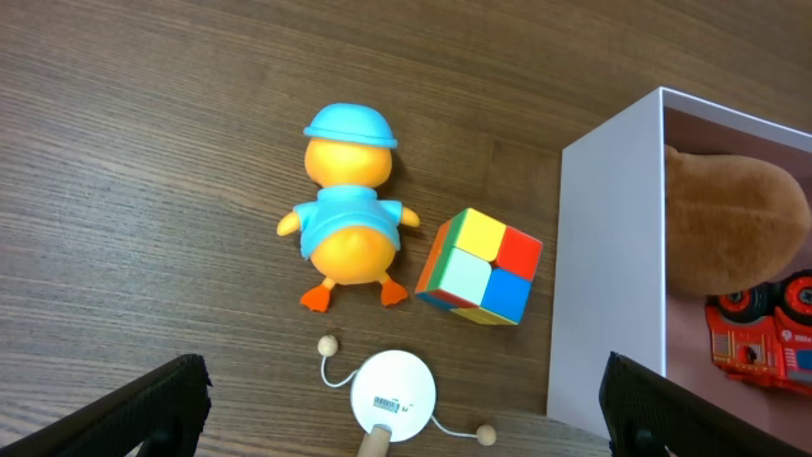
Query: Should someone who says the red toy truck appears left of the gripper in the wrist camera view be corrected?
Result: Yes
Query: Moving rightward in the image from the colour cube located at column 477, row 274, is the gripper heading toward or away from the plush?
Result: Toward
Query: If a detector's box for the colour cube located at column 477, row 274 landed squarely on the red toy truck, is the box displaced to the right or left of where it belongs?
Result: Right
Query: Ignoring the half of the frame that the plush is missing from, which half remains to look at, left or right?
Result: Right
